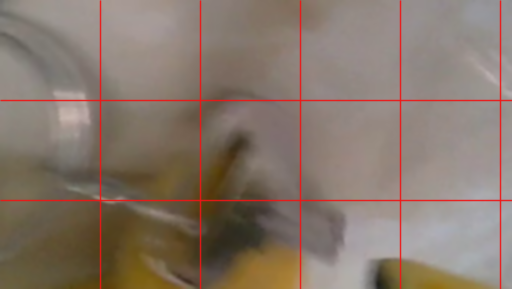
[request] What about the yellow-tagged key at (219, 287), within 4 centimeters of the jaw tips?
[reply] yes
